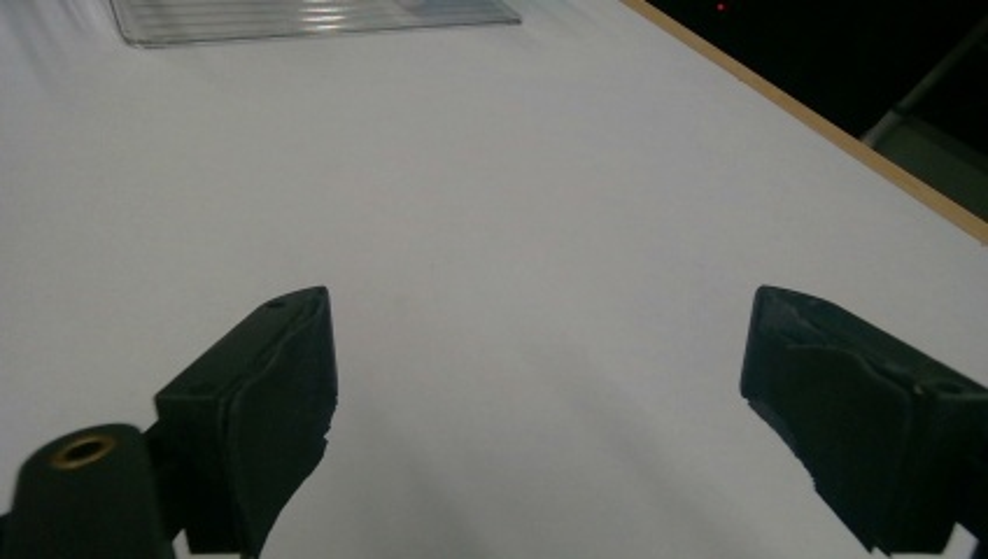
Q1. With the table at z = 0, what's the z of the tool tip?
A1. The tips are 63 millimeters up.

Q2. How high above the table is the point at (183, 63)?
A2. Its height is 0 millimeters.

